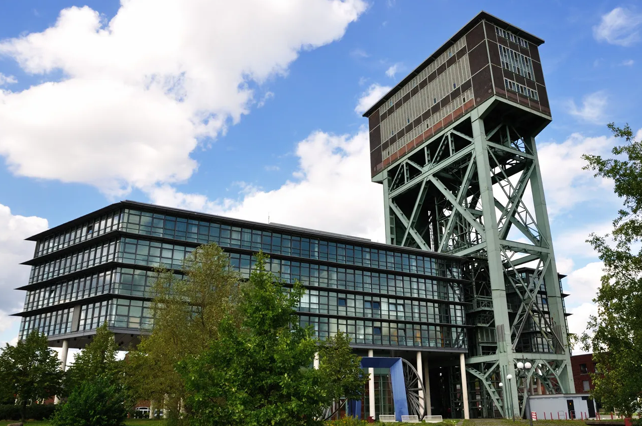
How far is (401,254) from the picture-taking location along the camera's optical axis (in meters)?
67.7

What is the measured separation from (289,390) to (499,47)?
198 ft

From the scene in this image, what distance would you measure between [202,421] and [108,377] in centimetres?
2904

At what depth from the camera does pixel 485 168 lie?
62624 millimetres

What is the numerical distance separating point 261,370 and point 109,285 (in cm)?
3839

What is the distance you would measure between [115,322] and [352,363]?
83.4ft

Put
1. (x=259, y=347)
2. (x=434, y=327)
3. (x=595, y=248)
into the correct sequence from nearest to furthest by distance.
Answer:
(x=259, y=347) → (x=595, y=248) → (x=434, y=327)

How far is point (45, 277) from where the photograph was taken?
61.2 metres

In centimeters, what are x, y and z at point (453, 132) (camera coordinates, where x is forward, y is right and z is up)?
(6724, 1715, 1034)

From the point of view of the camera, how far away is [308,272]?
60.9 metres

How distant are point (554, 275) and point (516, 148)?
1717 cm

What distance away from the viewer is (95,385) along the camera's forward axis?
3752cm

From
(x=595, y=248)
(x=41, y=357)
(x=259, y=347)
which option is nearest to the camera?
(x=259, y=347)

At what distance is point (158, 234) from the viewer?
54.6 meters

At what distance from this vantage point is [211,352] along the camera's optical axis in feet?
61.3

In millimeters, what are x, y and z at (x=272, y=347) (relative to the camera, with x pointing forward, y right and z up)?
(18127, -1659, -4632)

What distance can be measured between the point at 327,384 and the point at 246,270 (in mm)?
32022

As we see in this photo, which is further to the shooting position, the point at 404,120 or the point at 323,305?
the point at 404,120

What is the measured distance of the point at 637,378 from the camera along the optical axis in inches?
770

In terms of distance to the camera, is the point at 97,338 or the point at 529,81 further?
the point at 529,81

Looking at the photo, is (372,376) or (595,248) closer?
(595,248)

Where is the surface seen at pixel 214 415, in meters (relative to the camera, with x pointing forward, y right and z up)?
(17.52, -3.55, -6.73)

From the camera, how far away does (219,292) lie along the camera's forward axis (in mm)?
35105
